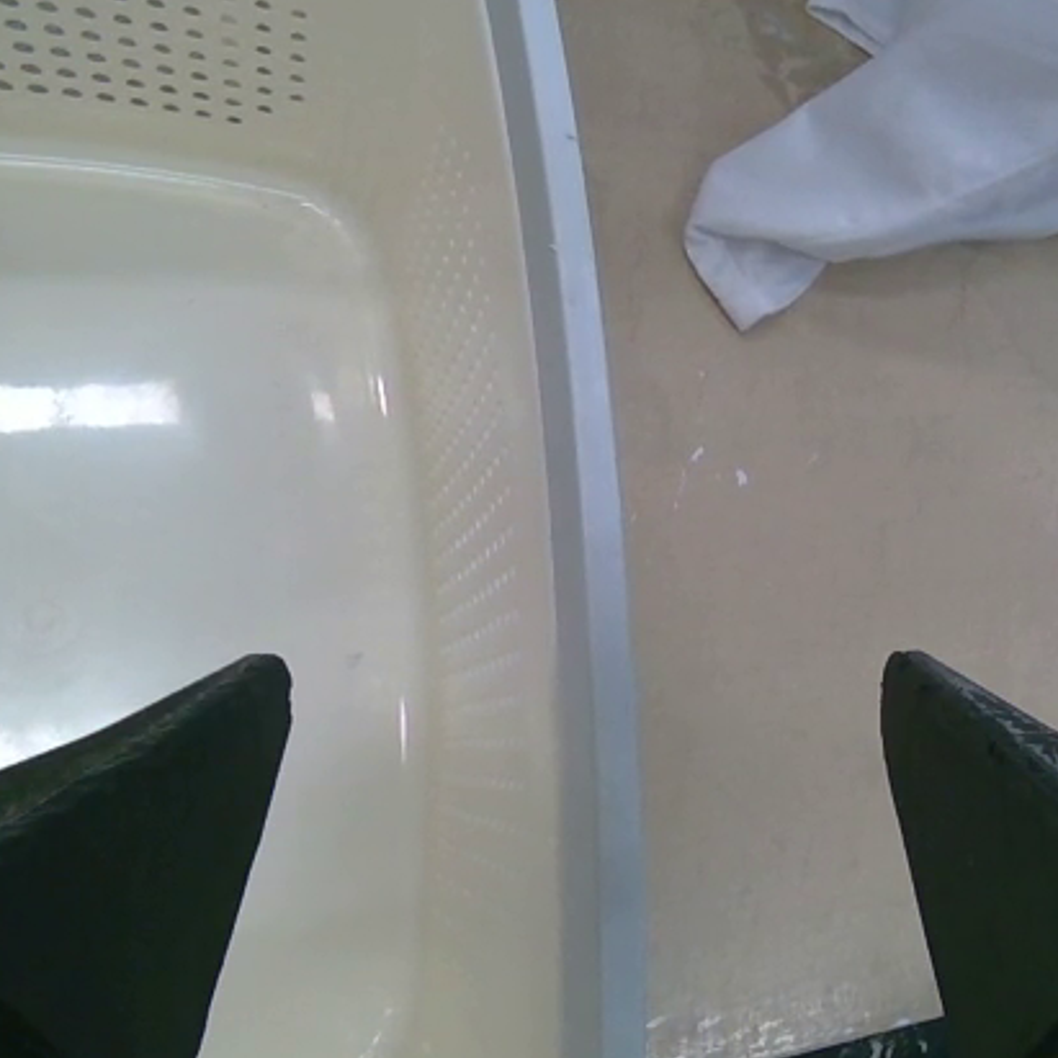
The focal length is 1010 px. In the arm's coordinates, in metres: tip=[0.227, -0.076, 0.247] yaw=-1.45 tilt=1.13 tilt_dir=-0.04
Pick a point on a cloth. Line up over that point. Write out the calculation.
Cloth: at (1023, 9)
Spot straight below the gripper: (404, 739)
Offset right in the picture ≈ 0.176 m
Offset up in the picture ≈ 0.240 m
Picture right, in the arm's axes = (cos(yaw), sin(yaw)) = (cos(-1.45), sin(-1.45)) = (0.121, -0.993)
Picture up, in the arm's axes = (-sin(yaw), cos(yaw)) = (0.993, 0.121)
Move = offset right × picture right + offset up × picture up = 0.176 × (0.121, -0.993) + 0.240 × (0.993, 0.121) = (0.260, -0.146) m
Goal = tip + move = (0.227, -0.076) + (0.260, -0.146) = (0.487, -0.222) m
Length of the move = √(0.260² + (-0.146)²) = 0.298 m
Lined up already (within 0.02 m)? 0.298 ≥ 0.02, so no
